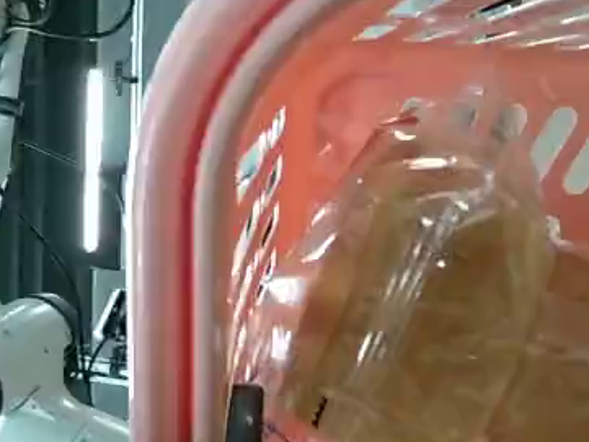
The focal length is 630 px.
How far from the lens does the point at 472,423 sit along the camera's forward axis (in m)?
0.23

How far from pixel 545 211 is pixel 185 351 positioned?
19.2 centimetres

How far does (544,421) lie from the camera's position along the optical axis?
0.23 metres

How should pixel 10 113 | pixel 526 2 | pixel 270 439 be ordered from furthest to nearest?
pixel 10 113, pixel 526 2, pixel 270 439

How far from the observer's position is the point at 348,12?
0.09 m

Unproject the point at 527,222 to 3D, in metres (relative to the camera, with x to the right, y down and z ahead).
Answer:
(0.088, 0.000, 0.244)

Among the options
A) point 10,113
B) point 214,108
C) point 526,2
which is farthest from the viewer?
point 10,113

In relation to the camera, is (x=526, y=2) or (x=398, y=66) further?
(x=398, y=66)

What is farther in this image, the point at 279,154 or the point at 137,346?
the point at 279,154

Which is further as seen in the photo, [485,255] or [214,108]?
[485,255]

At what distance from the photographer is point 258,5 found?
0.272 feet

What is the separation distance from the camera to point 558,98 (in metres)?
0.23

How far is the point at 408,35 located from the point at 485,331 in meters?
0.11

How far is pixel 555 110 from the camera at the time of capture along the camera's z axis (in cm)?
23.4

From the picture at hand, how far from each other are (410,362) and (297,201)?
0.237 feet

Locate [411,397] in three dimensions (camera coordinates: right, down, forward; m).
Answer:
(0.041, 0.062, 0.227)

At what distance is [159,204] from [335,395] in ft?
0.50

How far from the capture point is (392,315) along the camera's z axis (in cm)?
23.3

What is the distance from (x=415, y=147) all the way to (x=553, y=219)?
6.4 centimetres

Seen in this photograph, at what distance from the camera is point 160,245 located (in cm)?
9.2

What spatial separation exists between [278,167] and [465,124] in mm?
72

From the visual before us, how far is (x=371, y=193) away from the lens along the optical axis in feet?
0.77

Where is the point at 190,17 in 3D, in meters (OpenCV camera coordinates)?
(-0.014, -0.028, 0.084)
